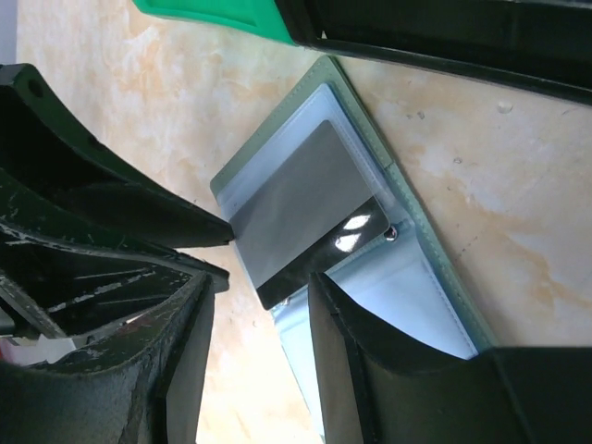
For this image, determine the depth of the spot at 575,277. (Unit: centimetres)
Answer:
12.5cm
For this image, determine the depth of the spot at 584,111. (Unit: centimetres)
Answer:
11.9cm
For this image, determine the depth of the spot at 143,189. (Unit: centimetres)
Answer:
18.3cm
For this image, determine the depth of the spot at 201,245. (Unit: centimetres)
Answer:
21.1cm
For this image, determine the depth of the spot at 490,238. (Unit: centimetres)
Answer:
14.0cm
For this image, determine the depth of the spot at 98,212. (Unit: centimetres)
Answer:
18.9cm
